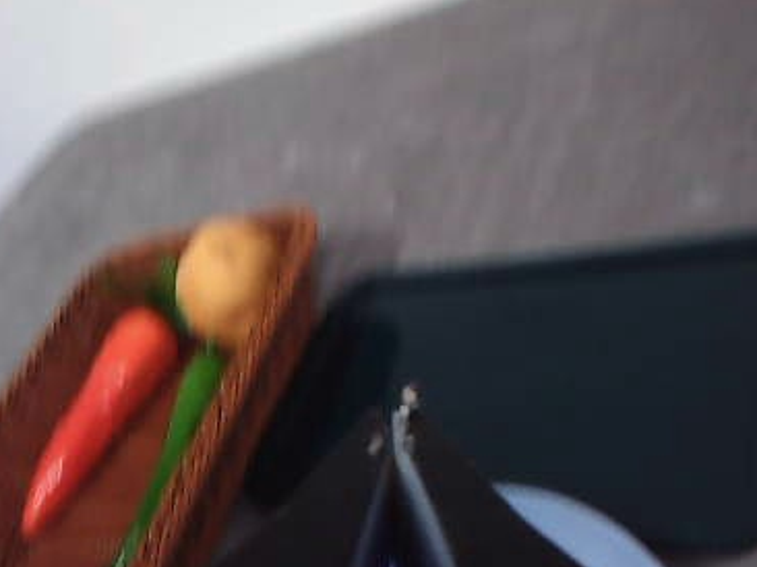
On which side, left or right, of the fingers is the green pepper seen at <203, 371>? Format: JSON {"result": "left"}
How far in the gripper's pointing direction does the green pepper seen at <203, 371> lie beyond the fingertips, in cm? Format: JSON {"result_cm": 33.5}
